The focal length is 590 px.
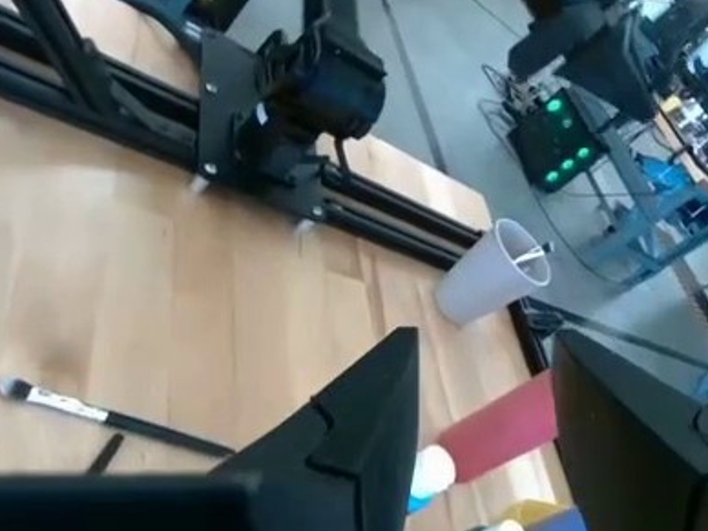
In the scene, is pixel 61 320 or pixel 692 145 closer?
pixel 61 320

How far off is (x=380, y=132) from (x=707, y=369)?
2828mm

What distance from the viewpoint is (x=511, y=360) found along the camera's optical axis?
67.8 centimetres

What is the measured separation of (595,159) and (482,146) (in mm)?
767

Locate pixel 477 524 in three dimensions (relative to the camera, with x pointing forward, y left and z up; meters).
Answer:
(0.501, -0.106, -0.222)

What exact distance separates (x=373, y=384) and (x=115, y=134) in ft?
1.51

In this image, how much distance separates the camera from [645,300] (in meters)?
3.72

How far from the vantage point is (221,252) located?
496mm

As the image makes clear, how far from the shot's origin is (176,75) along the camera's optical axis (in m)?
0.59

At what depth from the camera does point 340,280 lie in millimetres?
568

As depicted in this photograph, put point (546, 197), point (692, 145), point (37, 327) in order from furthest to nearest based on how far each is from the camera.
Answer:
point (546, 197), point (692, 145), point (37, 327)

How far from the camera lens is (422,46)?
3706 mm

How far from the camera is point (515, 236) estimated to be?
0.62 m

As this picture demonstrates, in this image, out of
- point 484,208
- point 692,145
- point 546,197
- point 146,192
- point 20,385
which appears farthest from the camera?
point 546,197

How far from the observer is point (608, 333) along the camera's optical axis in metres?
3.05

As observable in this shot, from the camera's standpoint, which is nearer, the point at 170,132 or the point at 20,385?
the point at 20,385

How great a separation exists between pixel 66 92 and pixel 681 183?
351.4 centimetres

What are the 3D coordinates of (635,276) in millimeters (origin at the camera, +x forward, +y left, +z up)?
(3650, -1831, -73)

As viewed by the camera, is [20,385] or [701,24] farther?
[701,24]

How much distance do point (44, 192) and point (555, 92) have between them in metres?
3.80

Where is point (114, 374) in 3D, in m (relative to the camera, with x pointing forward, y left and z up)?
(0.384, 0.144, -0.066)

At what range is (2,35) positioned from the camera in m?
0.46

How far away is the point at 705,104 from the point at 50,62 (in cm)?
369.1
